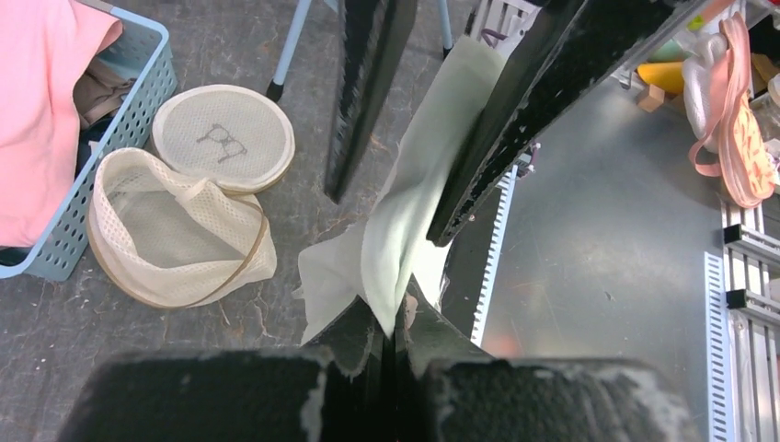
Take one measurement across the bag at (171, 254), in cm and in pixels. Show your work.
Actual size ≈ 13.1 cm
Edge pixels: (151, 304), (203, 178)
Apparent size = √((203 − 151)² + (304 − 178)²) = 136 px
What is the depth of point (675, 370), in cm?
53.8
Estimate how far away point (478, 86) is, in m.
0.112
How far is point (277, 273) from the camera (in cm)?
45.7
